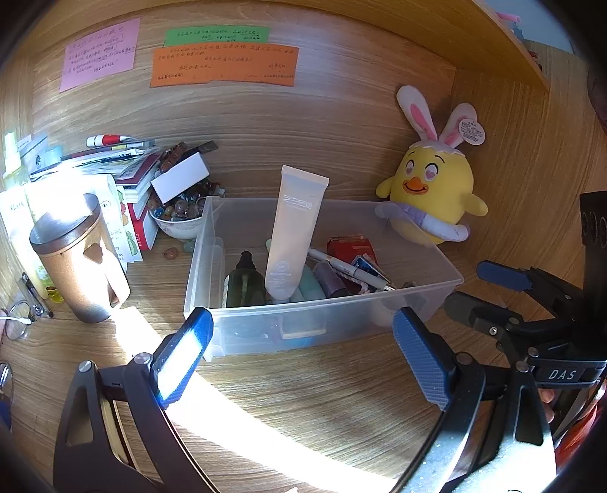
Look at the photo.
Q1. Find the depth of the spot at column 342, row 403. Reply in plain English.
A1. The range from the camera to the spot at column 342, row 403 is 16.4 cm.

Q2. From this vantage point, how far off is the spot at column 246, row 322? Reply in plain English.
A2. The spot at column 246, row 322 sits 15.1 cm from the camera.

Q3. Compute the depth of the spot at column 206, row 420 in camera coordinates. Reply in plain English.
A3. The depth at the spot at column 206, row 420 is 13.4 cm.

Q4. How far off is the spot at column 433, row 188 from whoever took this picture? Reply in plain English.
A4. The spot at column 433, row 188 has a depth from the camera of 30.3 cm.

